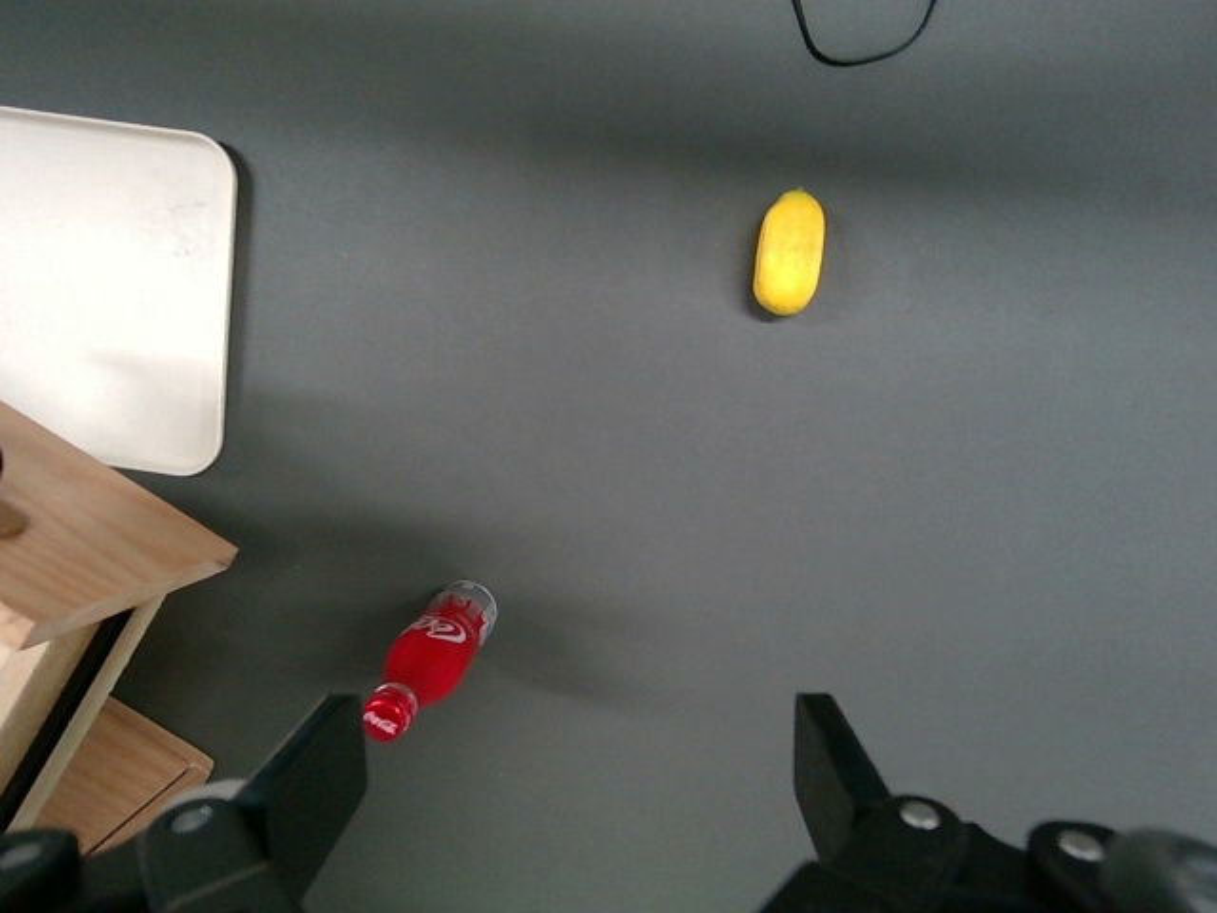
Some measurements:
<question>Which direction, right or left from the camera's perspective, does the red bottle seen at column 428, row 660 travel if someone pushes it directly away from the yellow fruit seen at column 784, row 280?
(1) right
(2) left</question>
<answer>2</answer>
<question>Sorting the yellow fruit seen at column 784, row 280 and the red bottle seen at column 428, row 660 by pixel row counted from the top, smallest first, which ends up first in the list: the red bottle seen at column 428, row 660 or the yellow fruit seen at column 784, row 280?
(1) the red bottle
(2) the yellow fruit</question>
<answer>2</answer>
<question>If a wiper moved rightward across the whole photo, which would it pass later, the red bottle seen at column 428, row 660 or the yellow fruit seen at column 784, row 280?
(1) the yellow fruit
(2) the red bottle</question>
<answer>1</answer>
<question>If you slide a card upward over the picture from the bottom, which of the red bottle seen at column 428, row 660 or the yellow fruit seen at column 784, row 280 disappears sooner?
(1) the red bottle
(2) the yellow fruit</question>
<answer>1</answer>
